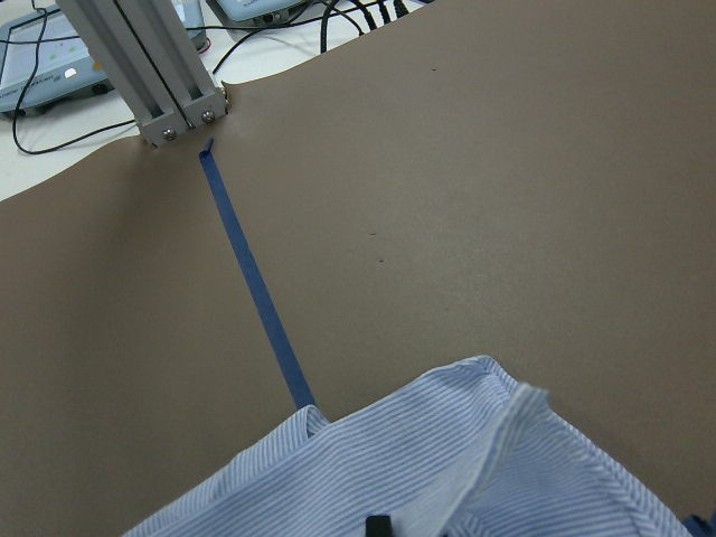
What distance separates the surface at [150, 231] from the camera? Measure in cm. It's 36.0 cm away.
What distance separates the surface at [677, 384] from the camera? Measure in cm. It's 23.6 cm away.
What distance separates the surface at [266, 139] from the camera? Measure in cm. It's 39.0 cm away.
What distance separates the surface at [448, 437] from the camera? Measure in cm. It's 24.2 cm away.
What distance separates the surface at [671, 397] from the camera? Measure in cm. It's 23.3 cm away.
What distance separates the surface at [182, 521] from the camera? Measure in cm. It's 23.2 cm away.
